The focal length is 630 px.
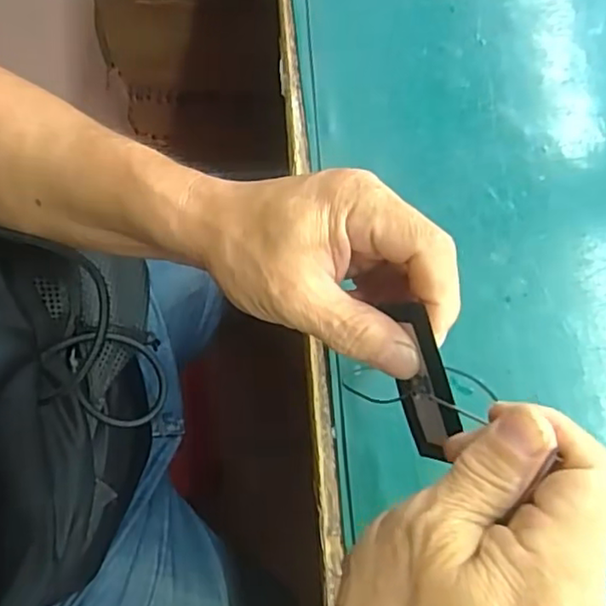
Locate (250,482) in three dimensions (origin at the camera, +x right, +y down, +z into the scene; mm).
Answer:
(-88, 290, 1018)

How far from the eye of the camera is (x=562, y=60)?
41.7cm

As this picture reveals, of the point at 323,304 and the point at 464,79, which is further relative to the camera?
the point at 464,79

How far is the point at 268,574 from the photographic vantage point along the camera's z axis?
37.49 inches

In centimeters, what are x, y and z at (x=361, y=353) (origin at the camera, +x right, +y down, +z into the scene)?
(2.4, 2.1, 26.7)

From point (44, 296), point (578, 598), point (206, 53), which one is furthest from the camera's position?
point (206, 53)

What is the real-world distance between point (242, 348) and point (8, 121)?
0.758m

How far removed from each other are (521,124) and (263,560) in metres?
0.779

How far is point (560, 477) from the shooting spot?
212 millimetres

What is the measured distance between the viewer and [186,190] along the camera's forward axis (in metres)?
0.287

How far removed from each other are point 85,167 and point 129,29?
564mm

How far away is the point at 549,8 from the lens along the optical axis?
0.425 meters

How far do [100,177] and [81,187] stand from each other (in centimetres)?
1.7

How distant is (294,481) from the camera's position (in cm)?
100.4

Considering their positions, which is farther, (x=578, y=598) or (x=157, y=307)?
(x=157, y=307)

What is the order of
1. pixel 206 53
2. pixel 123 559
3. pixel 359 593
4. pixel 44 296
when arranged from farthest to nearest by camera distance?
1. pixel 206 53
2. pixel 123 559
3. pixel 44 296
4. pixel 359 593

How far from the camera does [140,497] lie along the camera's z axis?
1.771 feet

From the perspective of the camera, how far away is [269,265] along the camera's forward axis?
26.1cm

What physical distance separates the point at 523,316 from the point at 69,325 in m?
0.278

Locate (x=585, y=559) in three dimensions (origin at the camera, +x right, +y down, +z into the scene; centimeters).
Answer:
(8.4, 7.7, 19.6)

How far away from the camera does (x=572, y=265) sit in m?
0.391

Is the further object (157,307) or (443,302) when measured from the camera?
(157,307)

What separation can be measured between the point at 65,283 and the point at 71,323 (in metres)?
0.025
